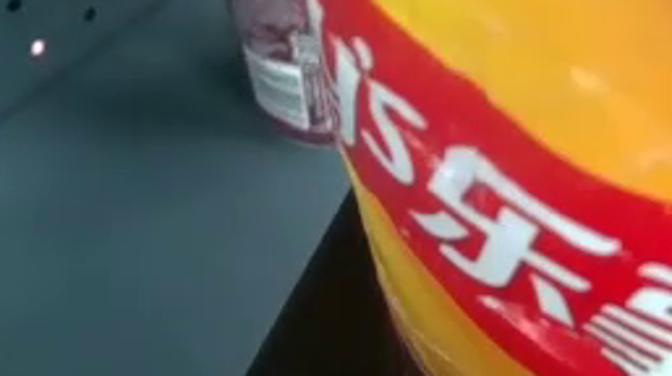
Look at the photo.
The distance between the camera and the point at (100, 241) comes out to 341 mm.
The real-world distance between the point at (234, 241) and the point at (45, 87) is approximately 98 mm.
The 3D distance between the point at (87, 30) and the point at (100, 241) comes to 85 mm.
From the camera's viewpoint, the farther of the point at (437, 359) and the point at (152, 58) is the point at (152, 58).
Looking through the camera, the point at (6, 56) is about 340 mm away.
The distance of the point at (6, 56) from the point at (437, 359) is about 306 mm.
